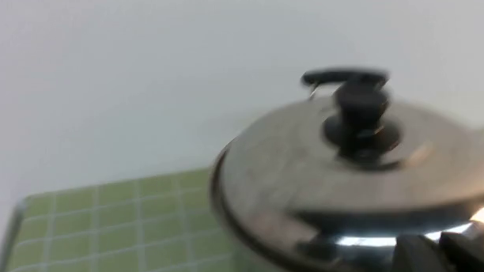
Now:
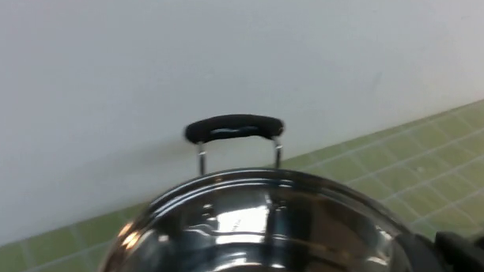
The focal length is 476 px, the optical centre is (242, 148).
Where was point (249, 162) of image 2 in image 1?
hidden
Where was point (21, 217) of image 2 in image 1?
[185, 150]
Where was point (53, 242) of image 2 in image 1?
[206, 177]
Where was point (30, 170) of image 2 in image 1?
[194, 108]
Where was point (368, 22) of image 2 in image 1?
out of view
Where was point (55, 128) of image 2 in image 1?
[215, 74]
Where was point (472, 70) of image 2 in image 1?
out of view
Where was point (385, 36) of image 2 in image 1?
out of view
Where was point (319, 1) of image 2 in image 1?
out of view
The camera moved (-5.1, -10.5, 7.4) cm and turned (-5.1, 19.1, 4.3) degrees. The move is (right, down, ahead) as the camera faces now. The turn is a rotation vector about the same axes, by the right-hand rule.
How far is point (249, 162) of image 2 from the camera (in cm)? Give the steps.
In image 1: hidden, so can't triangulate
Depth by eye ≈ 58.4 cm
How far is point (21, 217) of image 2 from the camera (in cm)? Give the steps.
In image 1: (185, 150)
Lens distortion: small
Corrected for the turn = (185, 150) rotated by (5.1, -19.1, -4.3) degrees = (9, 116)
Disparity in y = 116 − 217 = -101 px
Pixels from centre = 116 − 148 = -32 px
Depth = (focal length × move down − pixels from centre × move ahead) ÷ disparity = (476 × (-10.5) − (-32) × 7.4) ÷ (-101) = (-4998 − (-236.8)) ÷ (-101) = -4761.2 ÷ (-101) = 47.1 cm
